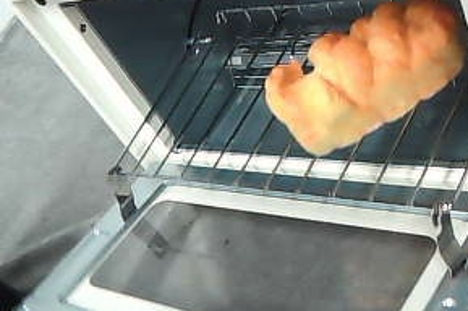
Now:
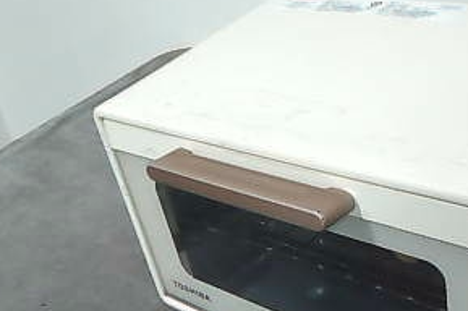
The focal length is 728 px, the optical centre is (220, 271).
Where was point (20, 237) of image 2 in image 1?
[4, 162]
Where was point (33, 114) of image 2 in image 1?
out of view
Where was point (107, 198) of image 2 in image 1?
[75, 95]
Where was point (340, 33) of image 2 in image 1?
out of view
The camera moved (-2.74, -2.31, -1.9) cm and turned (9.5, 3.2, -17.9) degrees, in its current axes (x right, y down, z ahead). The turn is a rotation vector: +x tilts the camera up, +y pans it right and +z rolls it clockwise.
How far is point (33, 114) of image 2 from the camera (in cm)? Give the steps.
Same point in image 1: out of view, so can't triangulate
Depth ≈ 153.7 cm
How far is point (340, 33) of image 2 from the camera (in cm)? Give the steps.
Same point in image 1: out of view, so can't triangulate
Depth ≈ 50.2 cm
